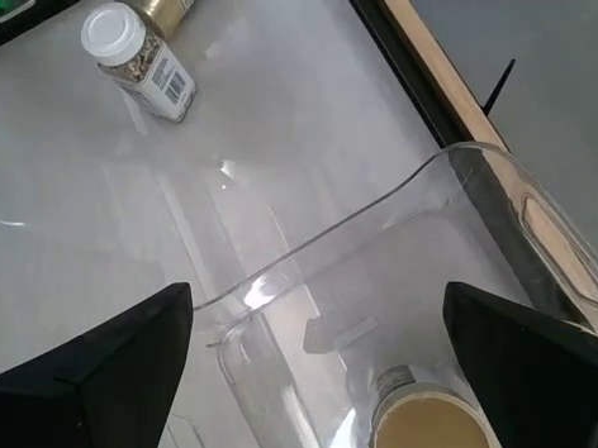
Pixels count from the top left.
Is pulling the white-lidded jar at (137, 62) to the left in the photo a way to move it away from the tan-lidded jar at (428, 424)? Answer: Yes.
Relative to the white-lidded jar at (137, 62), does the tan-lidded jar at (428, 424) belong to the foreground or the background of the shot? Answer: The foreground.
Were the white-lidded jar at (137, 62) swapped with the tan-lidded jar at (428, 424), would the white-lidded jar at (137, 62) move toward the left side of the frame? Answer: No.
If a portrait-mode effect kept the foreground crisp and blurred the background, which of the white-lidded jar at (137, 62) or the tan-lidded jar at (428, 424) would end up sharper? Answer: The tan-lidded jar.
